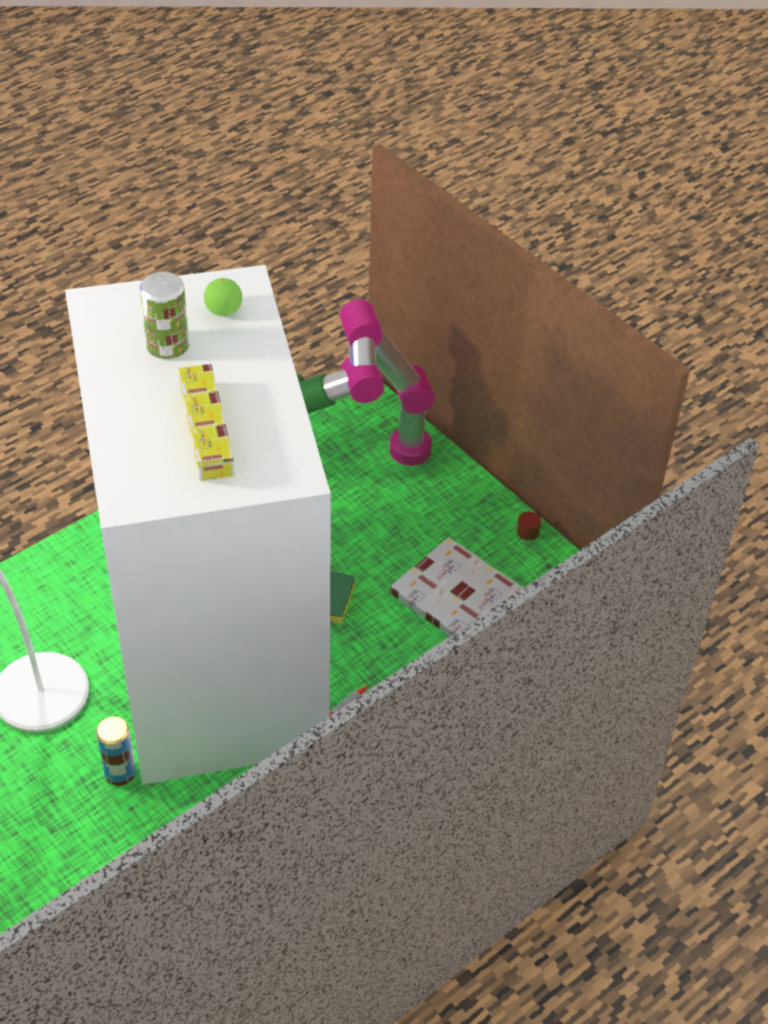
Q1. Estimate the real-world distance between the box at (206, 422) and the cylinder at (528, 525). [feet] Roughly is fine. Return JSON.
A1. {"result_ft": 3}

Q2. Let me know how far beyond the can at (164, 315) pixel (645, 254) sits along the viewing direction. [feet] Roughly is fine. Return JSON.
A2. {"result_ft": 8}

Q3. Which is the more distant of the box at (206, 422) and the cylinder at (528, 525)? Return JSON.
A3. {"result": "cylinder"}

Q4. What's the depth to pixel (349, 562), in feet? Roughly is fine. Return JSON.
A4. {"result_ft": 10}

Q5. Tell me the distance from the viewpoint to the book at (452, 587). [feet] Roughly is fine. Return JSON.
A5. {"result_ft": 9}

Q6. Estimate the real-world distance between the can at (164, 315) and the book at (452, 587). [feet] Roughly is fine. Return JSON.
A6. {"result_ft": 3}

